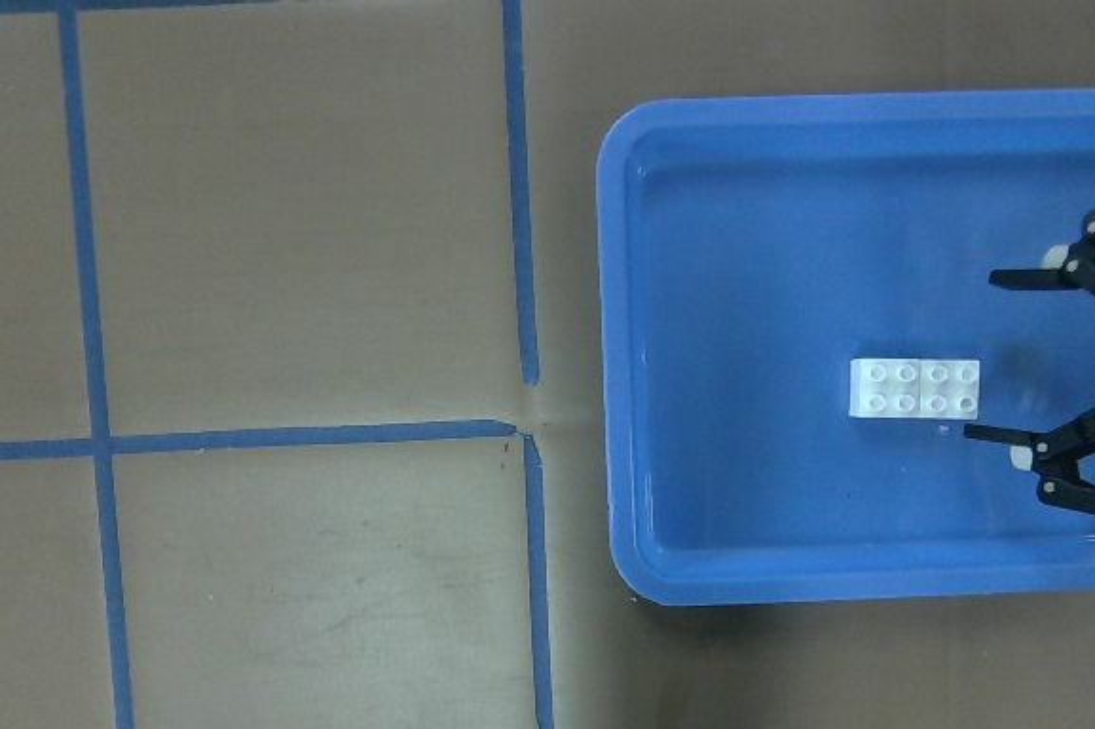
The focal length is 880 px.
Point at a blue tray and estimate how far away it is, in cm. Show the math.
Position in the image: (786, 238)
Endpoints: (895, 96), (915, 593)
Apparent span = √((915 - 895)² + (593 - 96)²) = 497 px
Actual span ≈ 26.2 cm
Distance from the camera = focal length · actual span / apparent span = 880 · 26.2 / 497 = 46.4 cm
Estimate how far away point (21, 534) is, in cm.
49.5
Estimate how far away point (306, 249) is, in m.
0.49
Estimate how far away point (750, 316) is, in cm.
49.3
